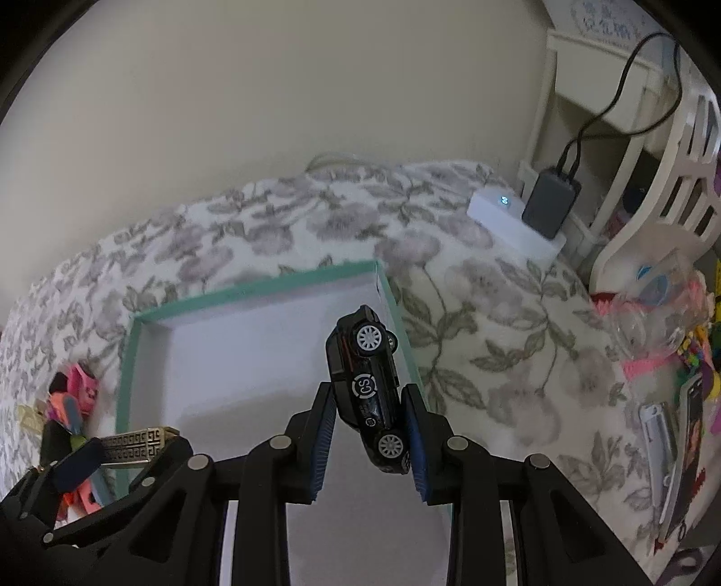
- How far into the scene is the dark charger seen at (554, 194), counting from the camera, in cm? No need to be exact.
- Around 20 cm.
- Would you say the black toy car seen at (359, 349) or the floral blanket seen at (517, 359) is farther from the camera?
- The floral blanket.
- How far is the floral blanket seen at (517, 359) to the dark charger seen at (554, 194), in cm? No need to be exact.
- Around 16 cm.
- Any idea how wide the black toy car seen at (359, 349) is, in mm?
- Around 26 mm.
